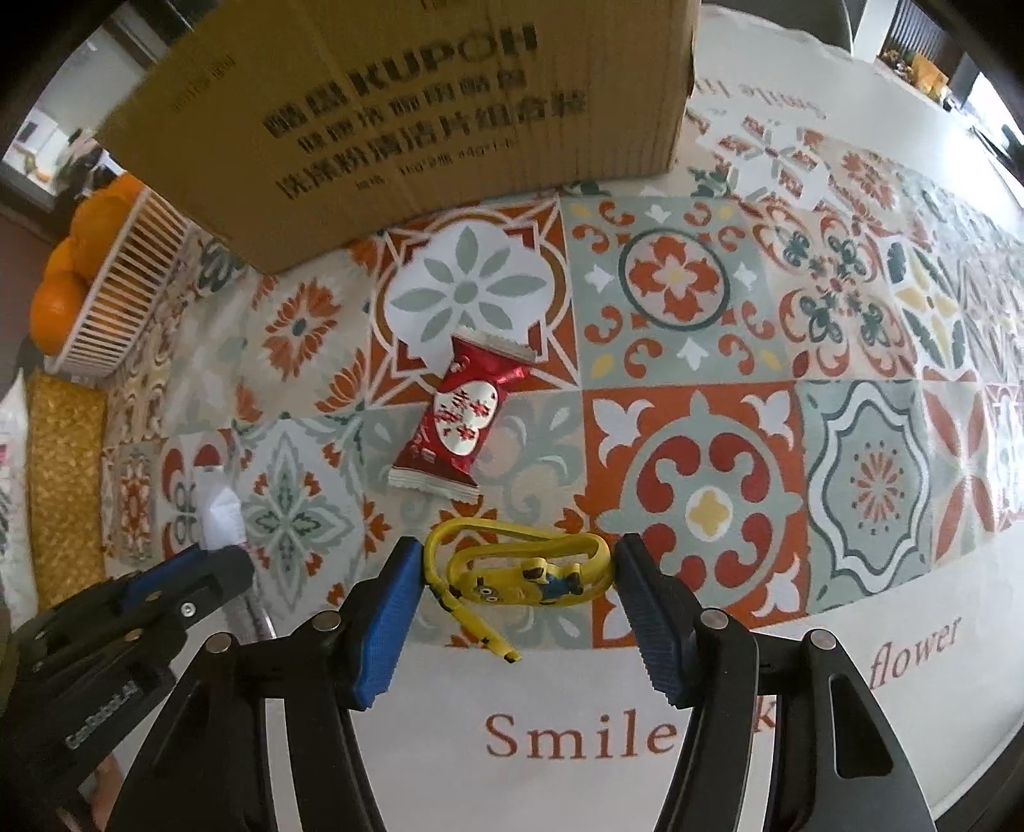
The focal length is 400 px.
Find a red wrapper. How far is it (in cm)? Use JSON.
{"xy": [435, 460], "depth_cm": 13.7}
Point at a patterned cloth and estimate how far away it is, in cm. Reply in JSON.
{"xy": [776, 336], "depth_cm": 14.1}
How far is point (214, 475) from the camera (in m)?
0.127
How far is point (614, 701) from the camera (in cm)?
12.9
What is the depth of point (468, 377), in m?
0.140
